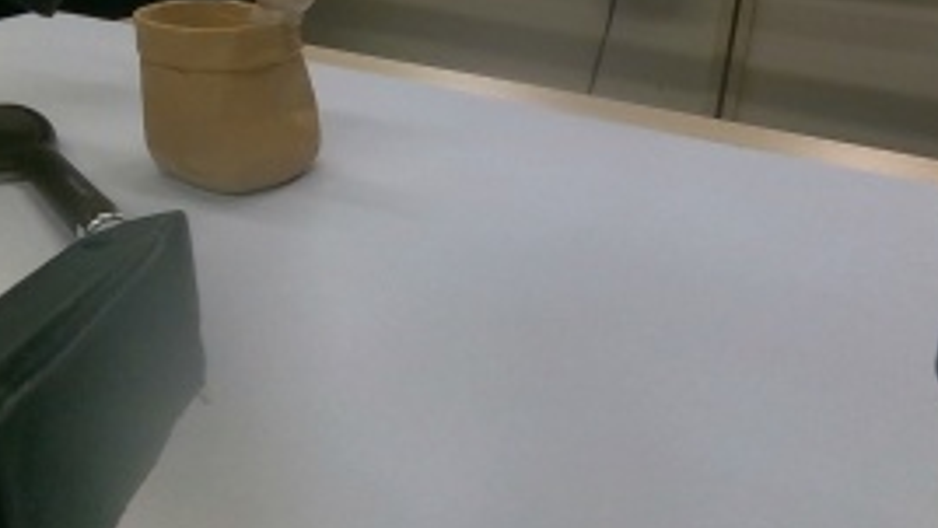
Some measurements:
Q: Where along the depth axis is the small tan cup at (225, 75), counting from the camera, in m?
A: 0.335 m
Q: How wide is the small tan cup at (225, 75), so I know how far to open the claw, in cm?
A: 7.4 cm
